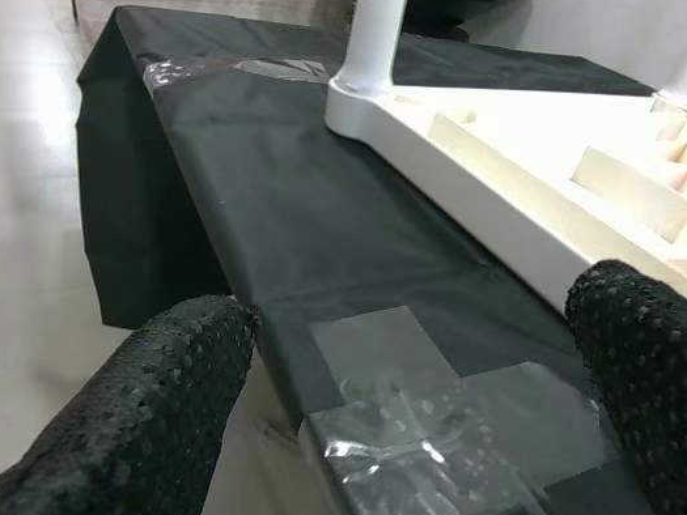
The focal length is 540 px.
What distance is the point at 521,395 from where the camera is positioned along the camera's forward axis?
219mm

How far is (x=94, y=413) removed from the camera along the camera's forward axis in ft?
0.21

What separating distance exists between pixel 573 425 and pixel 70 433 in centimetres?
19.9

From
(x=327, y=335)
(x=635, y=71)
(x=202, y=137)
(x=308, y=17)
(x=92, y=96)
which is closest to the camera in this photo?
(x=327, y=335)

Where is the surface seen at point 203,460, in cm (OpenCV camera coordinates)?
(-2.0, 3.0, 7.9)

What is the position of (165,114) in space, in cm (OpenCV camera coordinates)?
(-13.6, -11.0, 42.0)

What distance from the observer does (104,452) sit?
6.0 centimetres

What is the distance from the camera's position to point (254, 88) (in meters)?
0.46

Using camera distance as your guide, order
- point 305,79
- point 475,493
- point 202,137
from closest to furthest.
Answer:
point 475,493 → point 202,137 → point 305,79

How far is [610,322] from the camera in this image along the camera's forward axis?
8.2 centimetres

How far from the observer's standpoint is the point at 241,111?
0.41m

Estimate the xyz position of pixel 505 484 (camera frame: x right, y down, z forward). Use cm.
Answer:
(5.7, 7.9, 18.2)

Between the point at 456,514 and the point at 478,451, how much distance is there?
0.03 m

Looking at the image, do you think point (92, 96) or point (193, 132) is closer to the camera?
point (193, 132)

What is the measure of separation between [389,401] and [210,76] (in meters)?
0.36

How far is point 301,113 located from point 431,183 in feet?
0.46

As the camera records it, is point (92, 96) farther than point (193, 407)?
Yes

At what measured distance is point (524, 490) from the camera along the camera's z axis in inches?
7.11

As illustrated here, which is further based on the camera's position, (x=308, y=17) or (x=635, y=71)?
(x=308, y=17)

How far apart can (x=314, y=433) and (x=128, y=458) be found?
13.8 centimetres

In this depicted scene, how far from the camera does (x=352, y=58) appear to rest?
410 mm

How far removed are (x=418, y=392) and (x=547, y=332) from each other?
8.6cm

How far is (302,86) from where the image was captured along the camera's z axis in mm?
486
